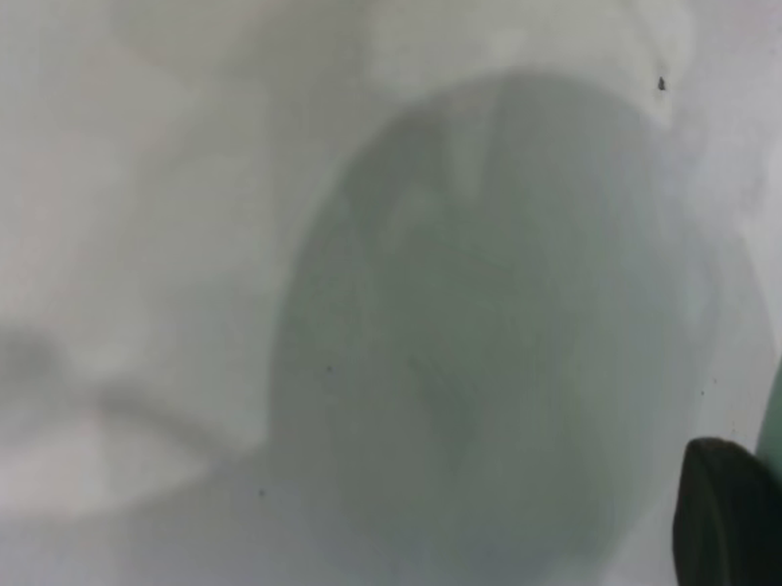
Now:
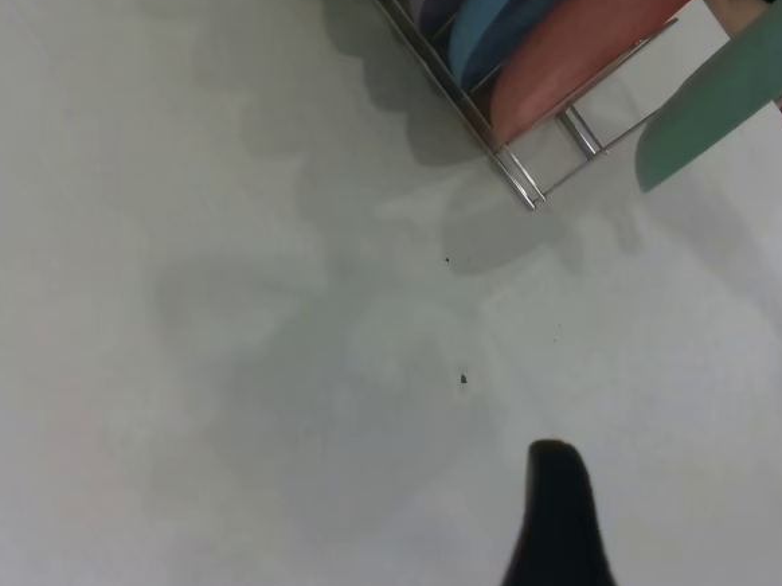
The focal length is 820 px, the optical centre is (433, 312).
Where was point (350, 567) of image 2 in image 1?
[503, 336]
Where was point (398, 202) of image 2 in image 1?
out of view
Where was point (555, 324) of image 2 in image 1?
[773, 34]
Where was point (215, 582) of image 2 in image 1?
[326, 338]
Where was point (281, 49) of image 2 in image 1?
out of view
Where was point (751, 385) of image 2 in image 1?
out of view
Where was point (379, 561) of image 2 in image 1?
[539, 331]
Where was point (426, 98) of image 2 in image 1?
out of view
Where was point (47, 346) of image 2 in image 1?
out of view
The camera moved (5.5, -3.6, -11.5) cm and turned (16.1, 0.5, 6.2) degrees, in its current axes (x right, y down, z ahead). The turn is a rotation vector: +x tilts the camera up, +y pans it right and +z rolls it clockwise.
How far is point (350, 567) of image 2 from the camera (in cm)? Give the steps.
Match in image 1: (503, 336)
Lens distortion: small
Without the rotation = (503, 336) rotated by (-16.1, -0.5, -6.2) degrees = (514, 566)
Parallax in x = 514 − 350 = 164 px
Pixels from centre = 514 − 433 = 81 px
Depth = (focal length × move right − pixels from centre × move ahead) ÷ parallax = (820 × 5.5 − 81 × (-11.5)) ÷ 164 = (4510 − (-931.5)) ÷ 164 = 5441.5 ÷ 164 = 33.2 cm
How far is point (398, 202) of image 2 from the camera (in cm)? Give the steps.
Match in image 1: out of view, so can't triangulate
Depth by eye ≈ 42.5 cm
